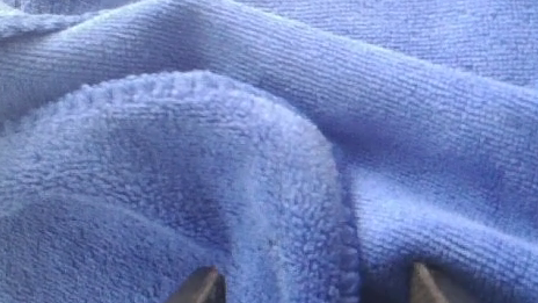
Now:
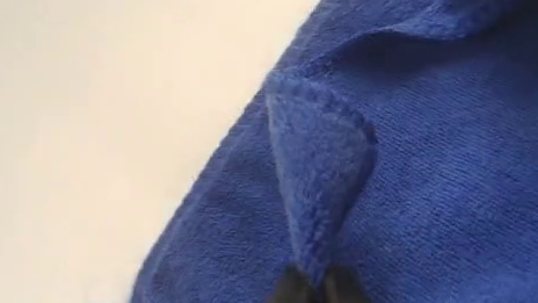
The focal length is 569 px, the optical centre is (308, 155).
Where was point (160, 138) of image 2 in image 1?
out of view
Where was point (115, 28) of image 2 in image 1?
out of view
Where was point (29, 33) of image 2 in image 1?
out of view
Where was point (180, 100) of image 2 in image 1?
out of view
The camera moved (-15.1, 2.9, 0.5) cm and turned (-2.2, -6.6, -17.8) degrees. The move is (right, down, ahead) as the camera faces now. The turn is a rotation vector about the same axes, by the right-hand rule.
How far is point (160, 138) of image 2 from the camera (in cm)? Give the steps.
Match in image 1: out of view, so can't triangulate
Depth by eye ~ 20.5 cm
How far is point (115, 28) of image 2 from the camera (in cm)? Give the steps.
Match in image 1: out of view, so can't triangulate
Depth by eye ~ 22.7 cm
